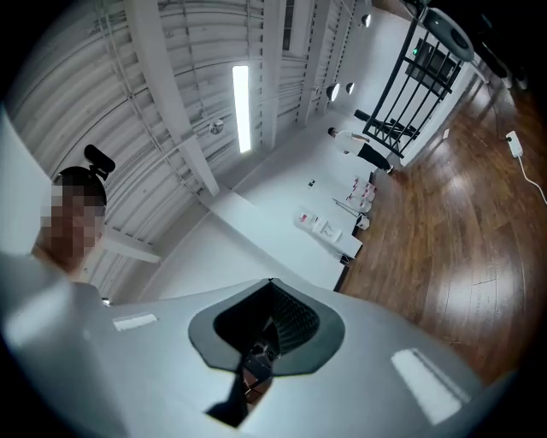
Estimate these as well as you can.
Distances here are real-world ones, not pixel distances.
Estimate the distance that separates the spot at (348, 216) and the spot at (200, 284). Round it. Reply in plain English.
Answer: Measured point to point, the spot at (348, 216) and the spot at (200, 284) are 10 feet apart.
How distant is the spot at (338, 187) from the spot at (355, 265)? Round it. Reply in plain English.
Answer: The spot at (355, 265) and the spot at (338, 187) sit about 6 feet from each other.
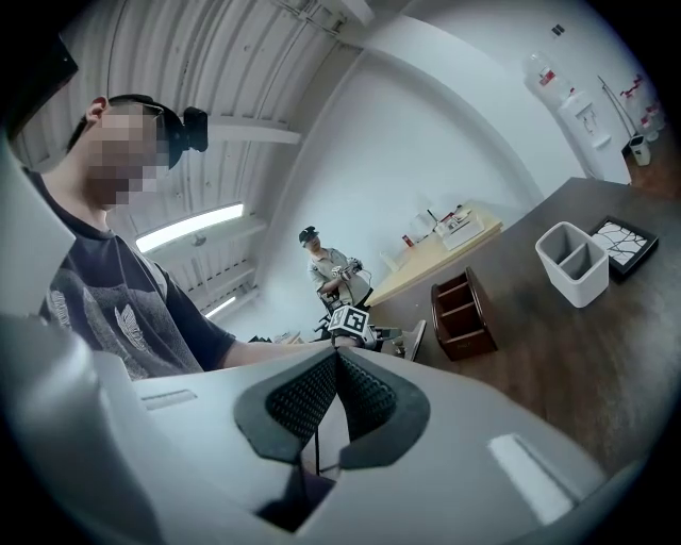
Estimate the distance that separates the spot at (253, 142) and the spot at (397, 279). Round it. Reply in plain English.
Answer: Measured point to point, the spot at (253, 142) and the spot at (397, 279) are 7 feet apart.
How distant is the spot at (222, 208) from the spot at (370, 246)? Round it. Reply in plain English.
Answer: The spot at (370, 246) and the spot at (222, 208) sit about 6 feet from each other.
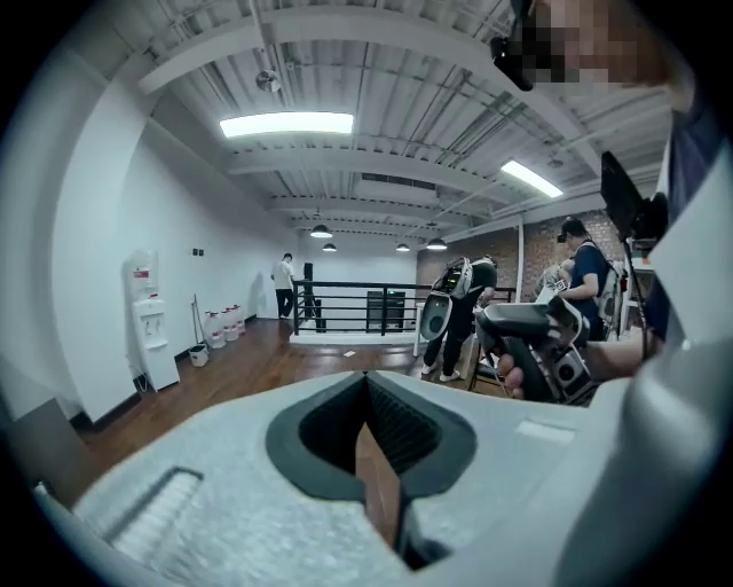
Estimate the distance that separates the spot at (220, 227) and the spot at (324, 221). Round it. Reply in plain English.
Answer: Measured point to point, the spot at (220, 227) and the spot at (324, 221) are 10 feet apart.
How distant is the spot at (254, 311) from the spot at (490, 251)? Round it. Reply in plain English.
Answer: The spot at (490, 251) and the spot at (254, 311) sit about 19 feet from each other.
